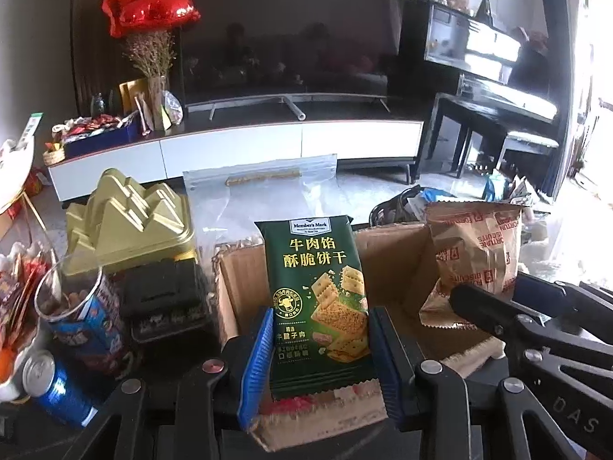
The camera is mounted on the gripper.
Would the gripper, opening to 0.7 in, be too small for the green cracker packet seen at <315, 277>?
Yes.
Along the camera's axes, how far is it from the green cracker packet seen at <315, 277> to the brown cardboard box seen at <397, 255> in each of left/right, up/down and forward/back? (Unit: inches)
3.5 in right, then 0.0 in up, then 7.1 in forward.
